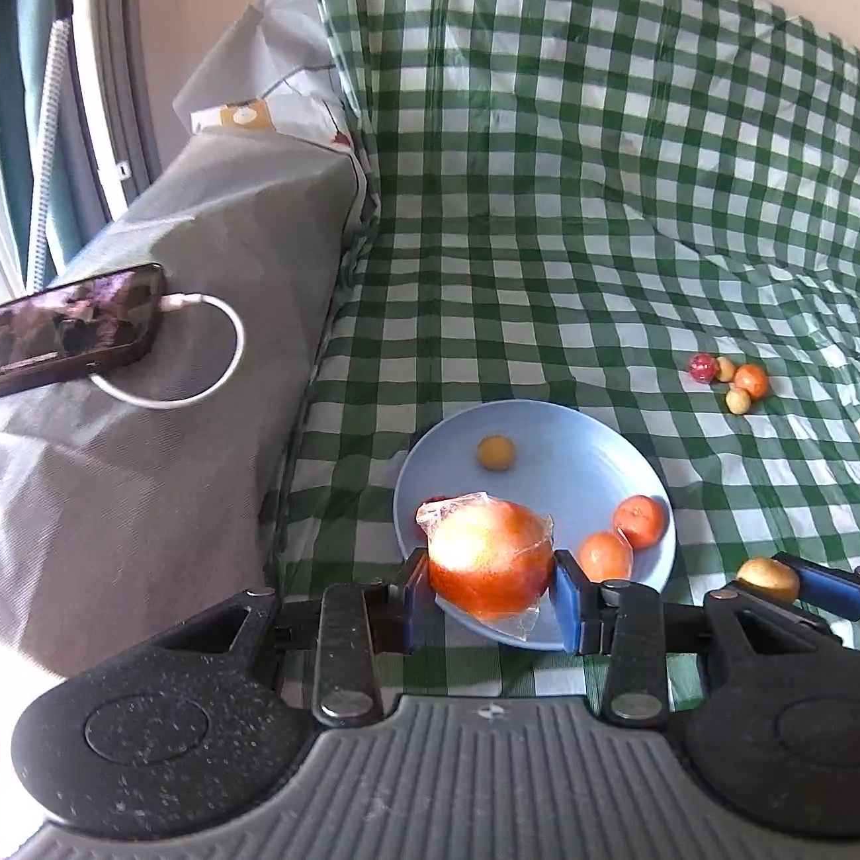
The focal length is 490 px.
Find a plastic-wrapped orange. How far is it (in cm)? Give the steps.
Position in the image: (488, 548)
Edges: (478, 493), (503, 616)
Size in the image = √((503 - 478)² + (616 - 493)²) = 126 px
Real size ≈ 3.4 cm
Depth = focal length × real size / size in the image = 490 × 3.4 / 126 = 13.2 cm
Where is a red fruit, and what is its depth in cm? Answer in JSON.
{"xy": [705, 365], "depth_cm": 46.2}
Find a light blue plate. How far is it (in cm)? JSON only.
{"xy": [573, 470], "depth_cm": 37.5}
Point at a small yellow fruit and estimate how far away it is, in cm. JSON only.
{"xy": [771, 577], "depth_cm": 17.1}
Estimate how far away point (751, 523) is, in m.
0.369
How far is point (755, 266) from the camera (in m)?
0.613
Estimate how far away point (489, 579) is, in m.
0.121
